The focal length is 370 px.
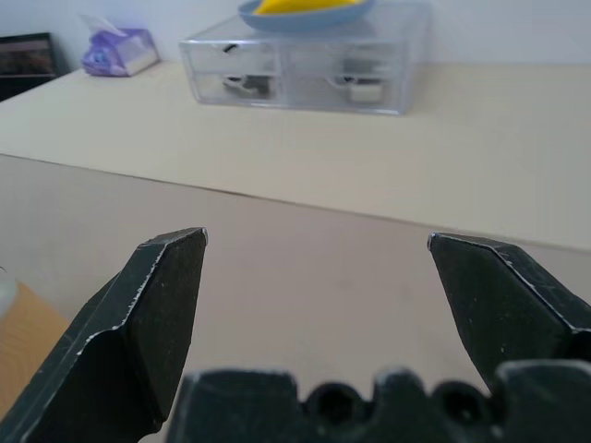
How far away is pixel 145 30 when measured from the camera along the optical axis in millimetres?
755

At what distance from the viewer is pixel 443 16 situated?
529 millimetres

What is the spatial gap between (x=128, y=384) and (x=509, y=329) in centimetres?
7.1

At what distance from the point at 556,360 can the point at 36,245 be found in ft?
1.266

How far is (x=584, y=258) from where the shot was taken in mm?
245

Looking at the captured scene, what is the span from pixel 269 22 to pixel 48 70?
2.319ft

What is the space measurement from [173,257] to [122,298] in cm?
1.6

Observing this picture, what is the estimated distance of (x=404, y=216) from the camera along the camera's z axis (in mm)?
303

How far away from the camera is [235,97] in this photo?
542mm

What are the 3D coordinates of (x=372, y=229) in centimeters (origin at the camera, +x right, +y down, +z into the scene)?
(6.6, 0.8, 29.5)

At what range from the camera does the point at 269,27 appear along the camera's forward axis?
0.481m

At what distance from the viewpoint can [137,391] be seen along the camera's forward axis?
64 millimetres

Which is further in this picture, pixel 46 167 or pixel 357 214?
pixel 46 167

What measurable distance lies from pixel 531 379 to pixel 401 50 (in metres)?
0.434

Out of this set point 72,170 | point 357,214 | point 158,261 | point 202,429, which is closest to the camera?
point 202,429

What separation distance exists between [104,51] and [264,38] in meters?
0.425

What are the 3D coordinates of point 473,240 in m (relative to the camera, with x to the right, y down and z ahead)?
(0.042, 0.005, 0.084)

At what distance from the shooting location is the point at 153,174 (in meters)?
0.407

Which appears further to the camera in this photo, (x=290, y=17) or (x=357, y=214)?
(x=290, y=17)

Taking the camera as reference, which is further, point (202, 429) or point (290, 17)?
point (290, 17)

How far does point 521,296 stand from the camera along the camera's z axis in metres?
0.066

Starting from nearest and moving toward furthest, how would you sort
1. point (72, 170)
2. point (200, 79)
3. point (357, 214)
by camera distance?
point (357, 214) → point (72, 170) → point (200, 79)

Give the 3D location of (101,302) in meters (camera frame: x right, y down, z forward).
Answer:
(-0.032, 0.014, 0.062)
